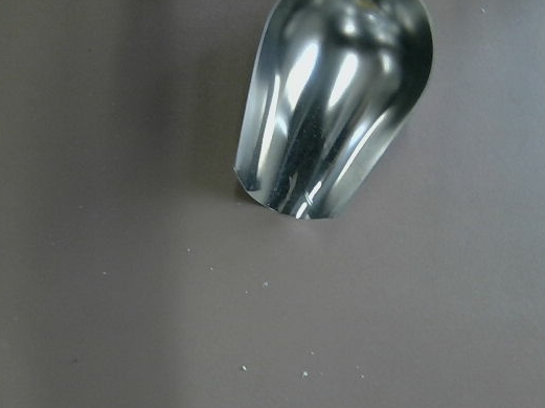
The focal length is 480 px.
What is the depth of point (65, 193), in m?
0.30
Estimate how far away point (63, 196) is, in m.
0.30
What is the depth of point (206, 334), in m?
0.31
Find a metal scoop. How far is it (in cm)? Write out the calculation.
Pixel: (344, 61)
Edges: (257, 58), (412, 104)
Span in the image = sqrt((412 - 257)^2 + (104 - 58)^2) = 162 px
Physical span: about 9.3 cm
Distance = focal length * physical span / span in the image = 480 * 9.3 / 162 = 27.6 cm
